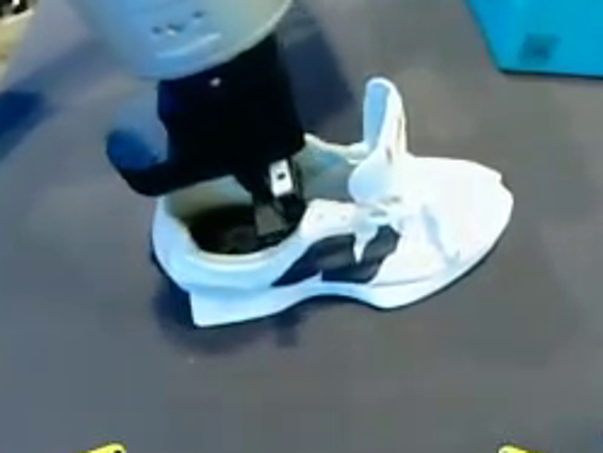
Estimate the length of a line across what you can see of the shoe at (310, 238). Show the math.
True size ≈ 23.7 cm
Edge pixels: (193, 304), (451, 160)
Size in the image = √((451 − 193)² + (304 − 160)²) = 295 px
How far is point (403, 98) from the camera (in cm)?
51.9
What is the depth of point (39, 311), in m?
0.42
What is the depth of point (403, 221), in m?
0.37
